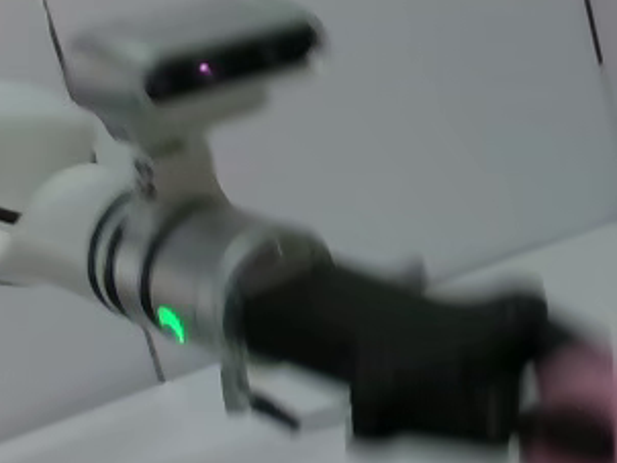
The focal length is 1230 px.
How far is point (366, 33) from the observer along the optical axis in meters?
0.918

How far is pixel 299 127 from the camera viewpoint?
0.915 metres

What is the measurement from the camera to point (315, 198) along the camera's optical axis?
928mm

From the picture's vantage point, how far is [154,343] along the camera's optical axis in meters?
0.910

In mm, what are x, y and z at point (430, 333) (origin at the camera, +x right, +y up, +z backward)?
(42, -35, -423)

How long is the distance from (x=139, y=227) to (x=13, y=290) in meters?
0.403

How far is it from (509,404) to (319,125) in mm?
524

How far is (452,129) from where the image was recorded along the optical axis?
0.949m

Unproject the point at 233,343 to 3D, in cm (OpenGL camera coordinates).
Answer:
(-2.8, -4.2, -46.7)

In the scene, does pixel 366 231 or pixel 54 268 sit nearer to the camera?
pixel 54 268

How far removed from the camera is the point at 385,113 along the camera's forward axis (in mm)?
932

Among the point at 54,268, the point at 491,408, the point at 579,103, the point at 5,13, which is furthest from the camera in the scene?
the point at 579,103

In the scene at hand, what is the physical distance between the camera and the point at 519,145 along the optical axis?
96.6 centimetres

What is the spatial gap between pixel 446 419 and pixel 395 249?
53.7 centimetres

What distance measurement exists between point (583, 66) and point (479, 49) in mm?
90

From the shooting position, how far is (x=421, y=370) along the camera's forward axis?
41.2 cm

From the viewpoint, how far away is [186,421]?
81.1cm

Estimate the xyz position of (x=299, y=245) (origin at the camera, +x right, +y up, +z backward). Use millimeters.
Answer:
(-4, -6, -476)

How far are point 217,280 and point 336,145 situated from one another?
469 mm

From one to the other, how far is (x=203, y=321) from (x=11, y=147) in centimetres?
13.7

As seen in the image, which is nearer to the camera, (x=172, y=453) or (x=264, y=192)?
(x=172, y=453)

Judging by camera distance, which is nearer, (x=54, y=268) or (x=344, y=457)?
(x=54, y=268)

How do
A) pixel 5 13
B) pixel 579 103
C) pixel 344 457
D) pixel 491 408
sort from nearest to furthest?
pixel 491 408 < pixel 344 457 < pixel 5 13 < pixel 579 103
